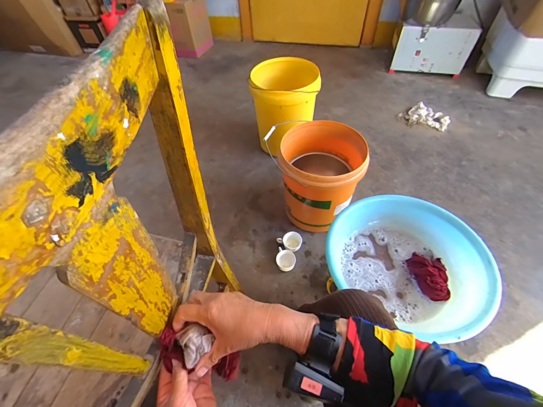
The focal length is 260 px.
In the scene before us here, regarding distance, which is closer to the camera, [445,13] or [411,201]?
[411,201]

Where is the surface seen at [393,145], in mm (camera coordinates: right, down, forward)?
(654, -312, 1388)

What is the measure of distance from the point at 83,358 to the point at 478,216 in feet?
4.342

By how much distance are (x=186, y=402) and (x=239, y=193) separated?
946 millimetres

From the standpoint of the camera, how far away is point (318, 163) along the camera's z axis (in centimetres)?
104.2

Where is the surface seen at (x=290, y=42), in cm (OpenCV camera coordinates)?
(16.6, -140.4, 226.1)

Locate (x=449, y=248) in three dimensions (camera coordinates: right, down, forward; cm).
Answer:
(45.1, 11.3, 65.5)

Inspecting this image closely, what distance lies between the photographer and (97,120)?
143 millimetres

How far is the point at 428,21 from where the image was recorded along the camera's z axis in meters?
1.717

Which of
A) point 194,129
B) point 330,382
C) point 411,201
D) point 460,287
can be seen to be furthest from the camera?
point 194,129

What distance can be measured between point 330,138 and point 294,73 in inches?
16.89

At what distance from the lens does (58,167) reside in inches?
4.78

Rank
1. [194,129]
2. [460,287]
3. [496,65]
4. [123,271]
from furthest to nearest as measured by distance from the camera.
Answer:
[496,65] > [194,129] > [460,287] > [123,271]

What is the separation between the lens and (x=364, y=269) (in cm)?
66.5

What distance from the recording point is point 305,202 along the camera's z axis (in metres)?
0.920

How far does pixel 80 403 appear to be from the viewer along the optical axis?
39.3cm

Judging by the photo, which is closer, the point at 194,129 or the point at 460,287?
the point at 460,287

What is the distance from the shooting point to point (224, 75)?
1.889m

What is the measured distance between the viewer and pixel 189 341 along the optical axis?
1.112 ft

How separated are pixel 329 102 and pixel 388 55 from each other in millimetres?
963

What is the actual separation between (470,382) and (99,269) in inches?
13.92

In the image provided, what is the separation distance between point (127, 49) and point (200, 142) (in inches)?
53.24

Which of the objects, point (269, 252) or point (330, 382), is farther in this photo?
point (269, 252)
